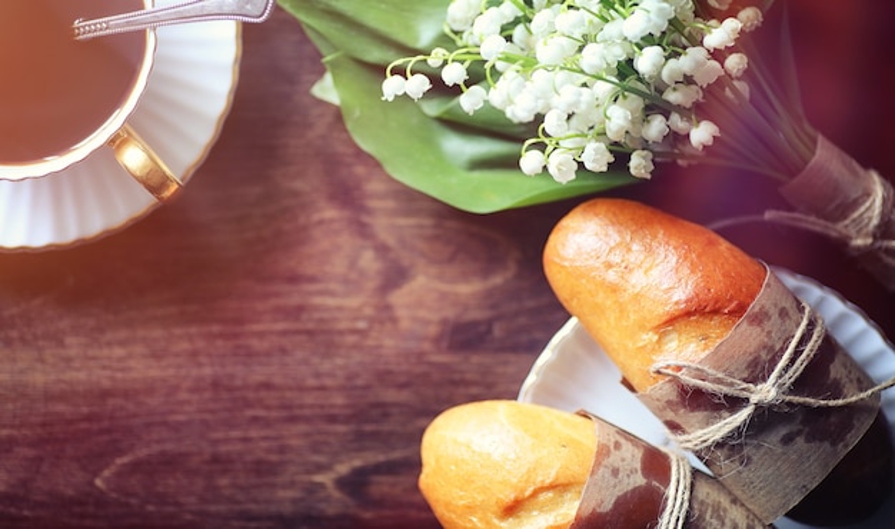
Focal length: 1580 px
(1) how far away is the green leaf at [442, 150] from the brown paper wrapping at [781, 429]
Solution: approx. 15.5 centimetres
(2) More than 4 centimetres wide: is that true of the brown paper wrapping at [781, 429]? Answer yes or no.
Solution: yes
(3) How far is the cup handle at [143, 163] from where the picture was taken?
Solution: approx. 52.7 centimetres
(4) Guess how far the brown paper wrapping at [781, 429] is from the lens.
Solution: approx. 52.4 centimetres
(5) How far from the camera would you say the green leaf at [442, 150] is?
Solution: approx. 57.2 centimetres
